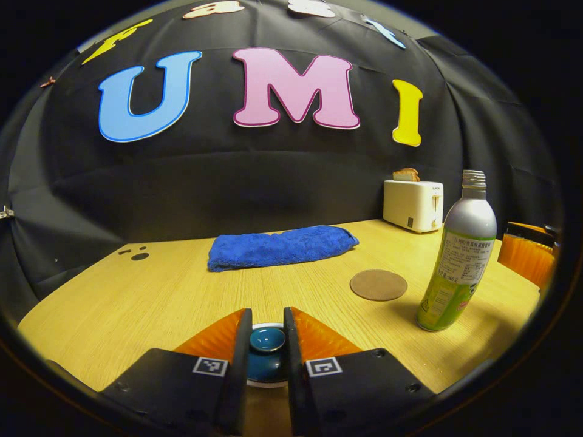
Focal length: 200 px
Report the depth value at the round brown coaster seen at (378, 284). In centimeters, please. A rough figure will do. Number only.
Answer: 28
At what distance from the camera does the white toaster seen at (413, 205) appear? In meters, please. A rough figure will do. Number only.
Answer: 0.51
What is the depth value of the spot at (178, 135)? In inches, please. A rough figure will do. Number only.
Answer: 15
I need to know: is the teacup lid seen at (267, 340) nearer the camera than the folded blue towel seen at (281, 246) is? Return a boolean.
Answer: true
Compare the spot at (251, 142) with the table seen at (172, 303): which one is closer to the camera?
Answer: table seen at (172, 303)
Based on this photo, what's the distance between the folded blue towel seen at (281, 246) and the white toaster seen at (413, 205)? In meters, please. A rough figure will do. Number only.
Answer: 0.42
